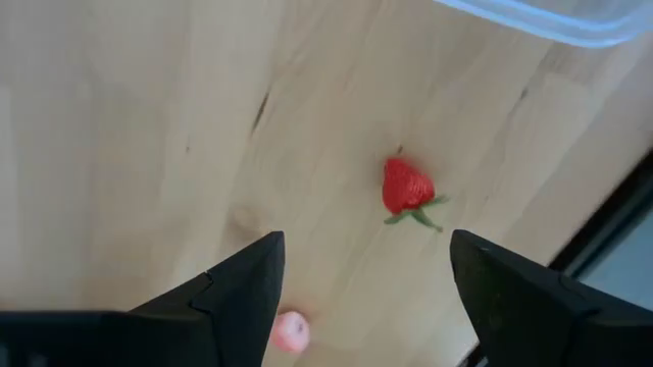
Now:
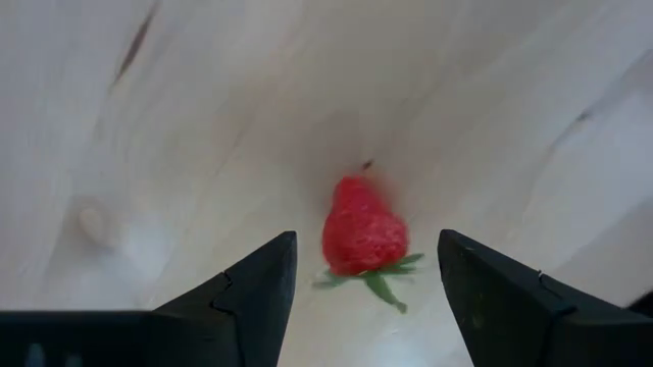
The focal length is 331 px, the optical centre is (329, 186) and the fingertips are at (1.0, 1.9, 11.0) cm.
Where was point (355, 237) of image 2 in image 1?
[400, 188]
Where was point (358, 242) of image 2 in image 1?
[404, 192]
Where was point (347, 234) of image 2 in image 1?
[395, 188]
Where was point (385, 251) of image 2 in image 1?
[420, 195]
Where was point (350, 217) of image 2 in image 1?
[396, 181]
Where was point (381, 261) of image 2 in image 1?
[419, 201]
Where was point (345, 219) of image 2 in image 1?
[393, 181]
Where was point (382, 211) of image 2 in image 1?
[414, 172]
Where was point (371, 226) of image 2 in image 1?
[410, 183]
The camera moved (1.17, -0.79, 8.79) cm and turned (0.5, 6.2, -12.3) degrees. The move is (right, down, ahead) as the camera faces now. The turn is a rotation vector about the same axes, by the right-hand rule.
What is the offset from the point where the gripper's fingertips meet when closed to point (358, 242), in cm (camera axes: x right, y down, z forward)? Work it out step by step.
In image 1: (404, 192)
Lens distortion: small
Corrected for the turn = (404, 192) rotated by (-0.5, -6.2, 12.3) degrees = (364, 207)
Disparity in y = 207 − 242 = -35 px
Pixels from centre = 207 − 186 = 21 px
Depth = (focal length × move down − pixels from centre × move ahead) / disparity = (331 × (-0.79) − 21 × 8.79) / (-35) = (-261.49 − 184.59) / (-35) = -446.08 / (-35) = 12.7 cm
Right of the camera = (x − centre x) × depth / focal length = (358 − 329) × 12.7 / 331 = 1.1 cm
Down from the camera = (y − centre y) × depth / focal length = (242 − 186) × 12.7 / 331 = 2.1 cm
From the fingertips = (right, down, depth) − fingertips = (1.1, 2.1, 12.7) − (1.0, 1.9, 11.0) = (0.1, 0.2, 1.7) cm
Between the fingers? no
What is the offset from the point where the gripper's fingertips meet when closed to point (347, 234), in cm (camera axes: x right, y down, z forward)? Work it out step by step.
In image 1: (395, 188)
Lens distortion: small
Corrected for the turn = (395, 188) rotated by (-0.5, -6.2, 12.3) degrees = (356, 201)
Disparity in y = 201 − 234 = -33 px
Pixels from centre = 201 − 186 = 15 px
Depth = (focal length × move down − pixels from centre × move ahead) / disparity = (331 × (-0.79) − 15 × 8.79) / (-33) = (-261.49 − 131.85) / (-33) = -393.34 / (-33) = 11.9 cm
Right of the camera = (x − centre x) × depth / focal length = (347 − 329) × 11.9 / 331 = 0.6 cm
Down from the camera = (y − centre y) × depth / focal length = (234 − 186) × 11.9 / 331 = 1.7 cm
From the fingertips = (right, down, depth) − fingertips = (0.6, 1.7, 11.9) − (1.0, 1.9, 11.0) = (-0.4, -0.2, 0.9) cm
Between the fingers? maybe
